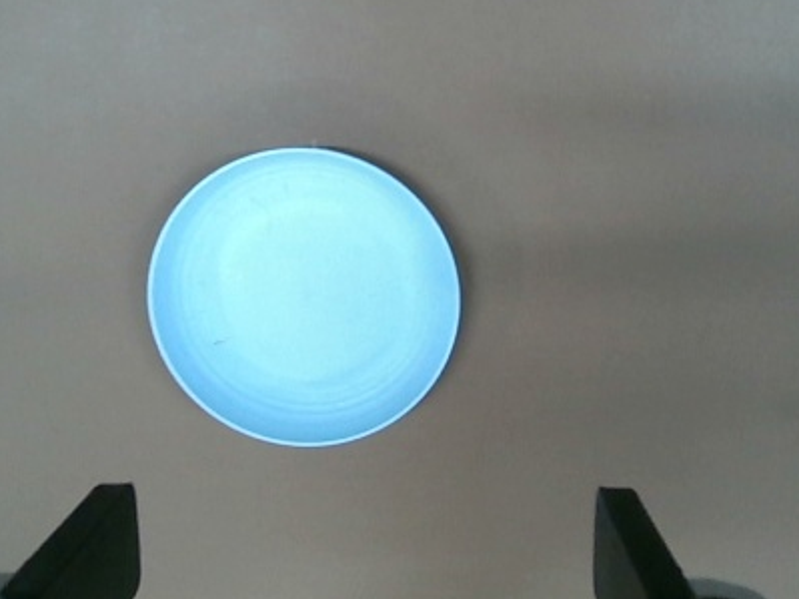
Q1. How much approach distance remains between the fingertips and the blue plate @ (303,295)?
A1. Around 0.355 meters to go.

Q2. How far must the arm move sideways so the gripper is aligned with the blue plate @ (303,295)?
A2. Probably 0.065 meters left.

